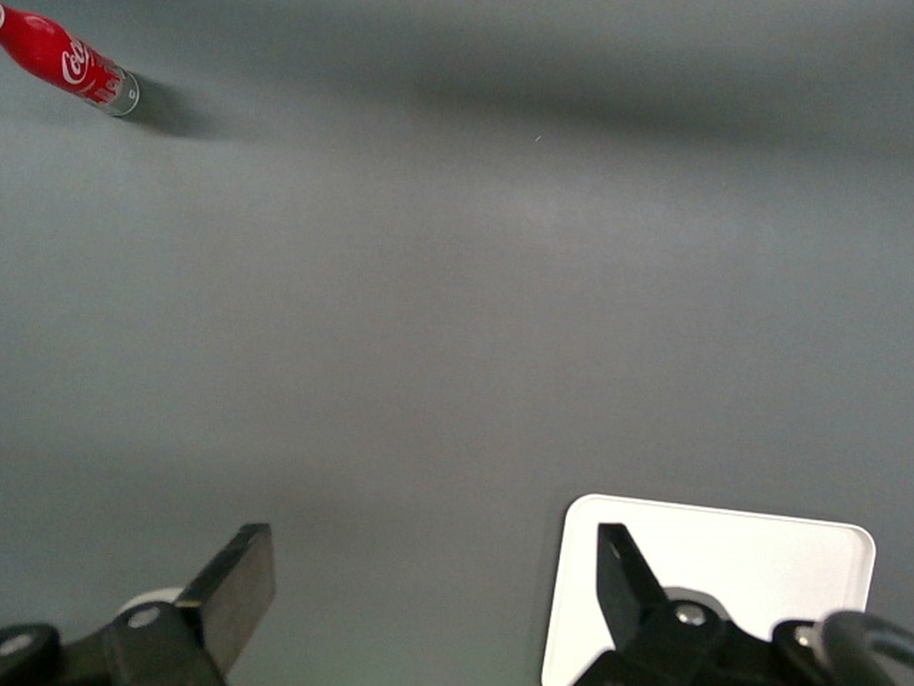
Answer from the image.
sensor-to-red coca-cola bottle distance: 18.9 in
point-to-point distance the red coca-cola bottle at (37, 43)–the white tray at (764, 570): 36.2 in
